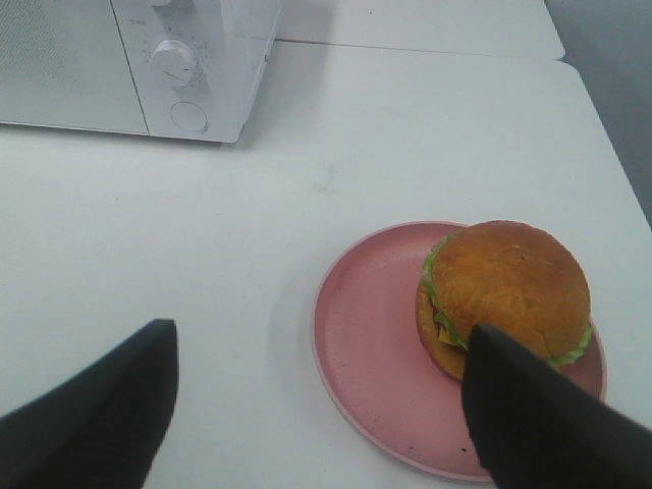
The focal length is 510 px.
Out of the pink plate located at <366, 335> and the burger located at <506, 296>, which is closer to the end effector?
The burger
